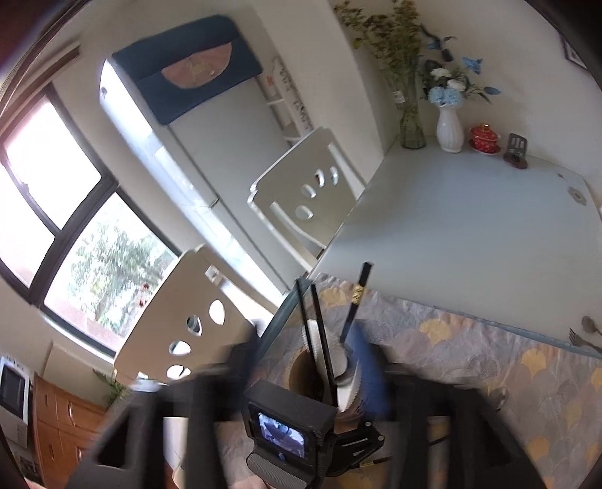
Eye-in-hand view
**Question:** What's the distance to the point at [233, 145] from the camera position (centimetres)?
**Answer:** That's 92.1 cm.

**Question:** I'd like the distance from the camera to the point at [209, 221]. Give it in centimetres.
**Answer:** I'd say 110.2 cm.

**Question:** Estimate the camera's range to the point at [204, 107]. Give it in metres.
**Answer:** Close to 0.741 m.

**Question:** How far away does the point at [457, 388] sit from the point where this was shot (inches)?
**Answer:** 2.4 in, roughly.

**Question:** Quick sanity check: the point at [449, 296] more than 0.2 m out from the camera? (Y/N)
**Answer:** Y.

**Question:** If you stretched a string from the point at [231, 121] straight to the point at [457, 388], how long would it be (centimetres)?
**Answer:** Close to 112.9 cm.

